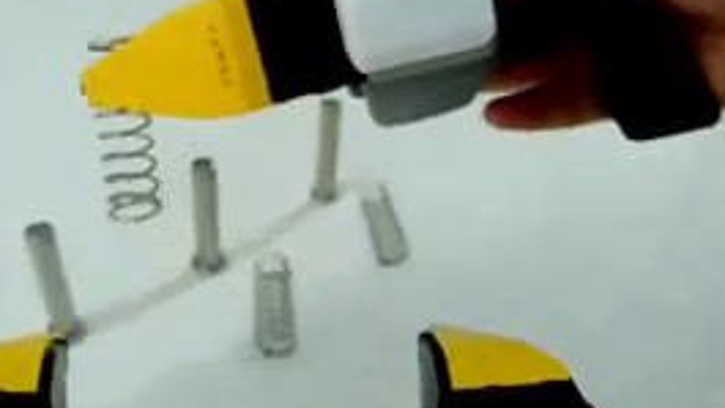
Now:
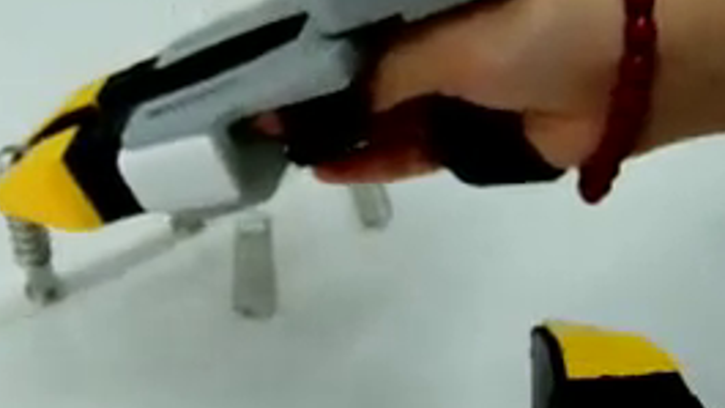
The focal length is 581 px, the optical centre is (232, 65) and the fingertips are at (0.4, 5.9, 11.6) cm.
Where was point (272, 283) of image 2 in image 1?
[291, 322]
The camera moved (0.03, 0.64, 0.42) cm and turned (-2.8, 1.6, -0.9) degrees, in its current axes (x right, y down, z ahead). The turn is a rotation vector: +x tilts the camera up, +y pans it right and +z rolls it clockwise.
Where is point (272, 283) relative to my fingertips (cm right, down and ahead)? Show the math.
Same point in image 1: (291, 322)
Lens distortion: too large to triangulate
Depth by eye ~ 22.7 cm
Right of the camera ~ 1.6 cm
Down from the camera ~ 8.9 cm
Offset = (right, down, depth) - fingertips = (1.6, 8.9, 22.7) - (0.4, 5.9, 11.6) = (1.2, 3.0, 11.1) cm
Would the fingertips close on that exact spot? no
